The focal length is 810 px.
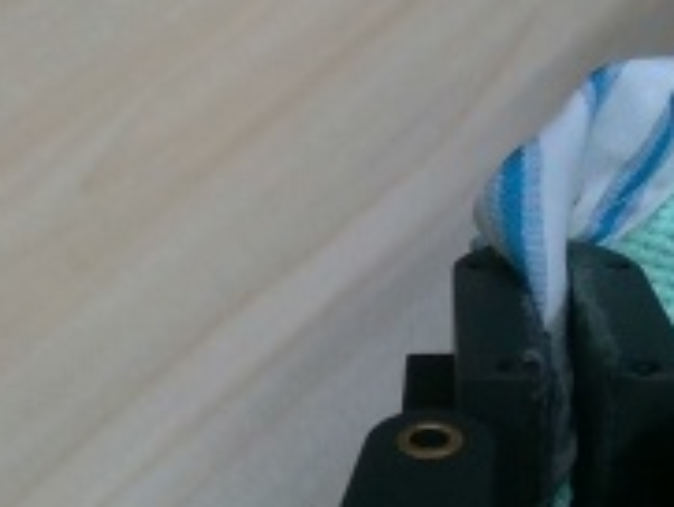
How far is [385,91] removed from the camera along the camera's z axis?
0.206 meters

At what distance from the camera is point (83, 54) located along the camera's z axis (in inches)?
8.91

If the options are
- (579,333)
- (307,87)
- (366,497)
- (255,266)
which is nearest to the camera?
(366,497)

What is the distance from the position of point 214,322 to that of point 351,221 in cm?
3.8

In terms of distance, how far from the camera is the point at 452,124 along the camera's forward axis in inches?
7.79

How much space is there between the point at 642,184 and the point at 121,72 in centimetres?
16.0

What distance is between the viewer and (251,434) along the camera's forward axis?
0.555ft

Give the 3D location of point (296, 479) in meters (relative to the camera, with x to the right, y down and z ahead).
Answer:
(-0.007, 0.045, 0.163)

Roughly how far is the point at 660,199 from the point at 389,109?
0.373ft

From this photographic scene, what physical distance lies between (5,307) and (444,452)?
0.485 feet

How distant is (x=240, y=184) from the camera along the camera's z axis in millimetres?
199

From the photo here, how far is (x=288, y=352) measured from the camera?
0.176 meters

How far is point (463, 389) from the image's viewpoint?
0.076m

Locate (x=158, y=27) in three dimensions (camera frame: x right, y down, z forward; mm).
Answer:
(-46, -60, 227)

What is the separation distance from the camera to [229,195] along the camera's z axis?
198mm

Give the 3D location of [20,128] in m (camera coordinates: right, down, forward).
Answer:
(-0.078, -0.031, 0.217)

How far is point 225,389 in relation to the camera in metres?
0.175

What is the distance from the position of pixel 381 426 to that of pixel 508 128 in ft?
0.441

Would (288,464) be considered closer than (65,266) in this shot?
Yes

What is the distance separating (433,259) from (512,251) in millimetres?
86

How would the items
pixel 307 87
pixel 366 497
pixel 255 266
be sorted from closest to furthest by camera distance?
pixel 366 497, pixel 255 266, pixel 307 87

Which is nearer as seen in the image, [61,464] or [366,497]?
[366,497]

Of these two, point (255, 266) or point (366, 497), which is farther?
point (255, 266)
